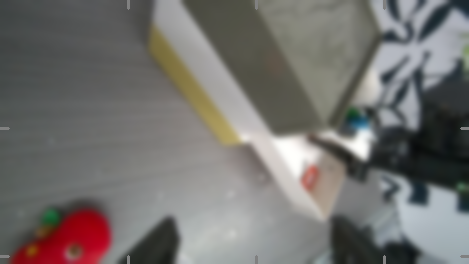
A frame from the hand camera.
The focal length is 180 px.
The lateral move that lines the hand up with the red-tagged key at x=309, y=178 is 4 inches to the right.
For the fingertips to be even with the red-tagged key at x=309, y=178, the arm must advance 8 inches.
